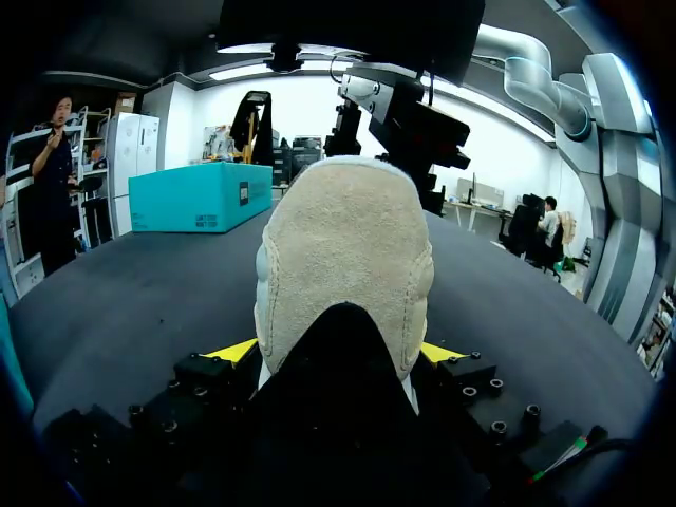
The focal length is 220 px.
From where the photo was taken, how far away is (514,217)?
2.24 metres

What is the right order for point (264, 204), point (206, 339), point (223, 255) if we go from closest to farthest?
point (206, 339) < point (223, 255) < point (264, 204)

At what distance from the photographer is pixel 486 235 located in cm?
308.2

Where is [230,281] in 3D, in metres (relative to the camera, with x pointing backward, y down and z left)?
(-0.227, 0.025, 0.116)

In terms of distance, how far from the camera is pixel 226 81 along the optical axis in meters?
2.37

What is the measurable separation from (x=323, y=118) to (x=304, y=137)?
0.52m

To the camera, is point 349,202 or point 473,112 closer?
point 349,202

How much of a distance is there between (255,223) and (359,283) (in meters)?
0.47

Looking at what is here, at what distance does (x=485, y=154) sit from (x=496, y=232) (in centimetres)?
132.5

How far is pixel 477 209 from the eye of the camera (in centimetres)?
262.4

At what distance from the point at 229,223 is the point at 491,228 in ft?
12.64

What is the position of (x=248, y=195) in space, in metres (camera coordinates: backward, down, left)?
(-0.502, -0.155, 0.214)

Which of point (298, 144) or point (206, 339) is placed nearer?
point (206, 339)

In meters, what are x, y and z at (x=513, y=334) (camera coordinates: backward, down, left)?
(-0.157, 0.073, -0.173)

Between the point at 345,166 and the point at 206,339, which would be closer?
the point at 345,166

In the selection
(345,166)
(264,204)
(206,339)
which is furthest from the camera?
(264,204)

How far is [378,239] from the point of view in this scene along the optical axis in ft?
0.24

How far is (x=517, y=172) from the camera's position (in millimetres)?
2815

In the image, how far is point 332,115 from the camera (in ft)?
8.75

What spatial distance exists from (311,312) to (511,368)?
0.547 feet

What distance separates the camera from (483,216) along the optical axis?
296.3cm

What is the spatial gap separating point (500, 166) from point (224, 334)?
4.25 metres

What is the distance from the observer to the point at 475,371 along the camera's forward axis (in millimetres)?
60
